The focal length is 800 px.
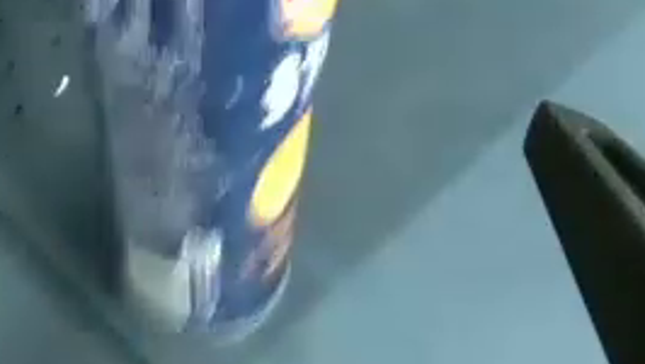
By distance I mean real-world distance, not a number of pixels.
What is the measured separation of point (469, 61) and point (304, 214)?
0.129m

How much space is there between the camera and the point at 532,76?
16.05 inches

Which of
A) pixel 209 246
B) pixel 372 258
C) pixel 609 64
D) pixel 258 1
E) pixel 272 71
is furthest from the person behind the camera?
pixel 609 64

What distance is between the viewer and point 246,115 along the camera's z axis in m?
0.207

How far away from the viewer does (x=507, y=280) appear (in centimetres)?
33.0

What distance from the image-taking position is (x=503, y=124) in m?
0.385

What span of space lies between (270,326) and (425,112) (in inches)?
5.35

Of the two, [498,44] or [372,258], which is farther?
[498,44]

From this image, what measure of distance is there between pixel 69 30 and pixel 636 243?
11.65 inches

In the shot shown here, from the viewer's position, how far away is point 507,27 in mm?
431

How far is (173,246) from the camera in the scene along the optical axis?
0.826ft

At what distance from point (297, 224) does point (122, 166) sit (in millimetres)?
118

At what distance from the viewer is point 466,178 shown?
36.2 cm

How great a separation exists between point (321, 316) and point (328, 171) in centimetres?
7.3

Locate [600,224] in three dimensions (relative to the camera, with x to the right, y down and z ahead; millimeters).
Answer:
(36, 6, 114)

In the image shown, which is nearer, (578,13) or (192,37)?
(192,37)

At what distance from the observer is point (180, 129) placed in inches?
8.14

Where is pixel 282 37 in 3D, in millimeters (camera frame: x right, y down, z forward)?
(-10, -34, 191)

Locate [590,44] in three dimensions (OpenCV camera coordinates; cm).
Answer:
(13.1, -6.9, 42.8)

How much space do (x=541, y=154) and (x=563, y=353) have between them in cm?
20.0

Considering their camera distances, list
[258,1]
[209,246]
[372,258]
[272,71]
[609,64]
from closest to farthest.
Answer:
1. [258,1]
2. [272,71]
3. [209,246]
4. [372,258]
5. [609,64]

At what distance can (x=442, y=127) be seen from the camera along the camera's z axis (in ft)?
1.247
